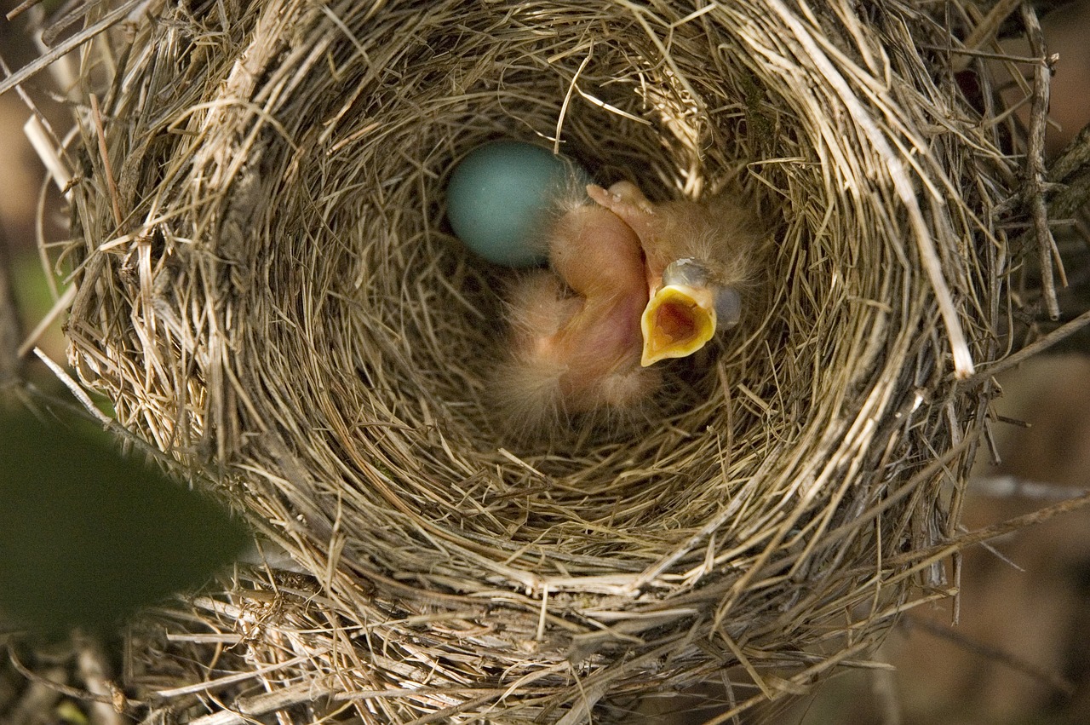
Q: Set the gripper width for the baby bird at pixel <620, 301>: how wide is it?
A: about 29 mm
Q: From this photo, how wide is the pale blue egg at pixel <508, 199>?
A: about 21 mm
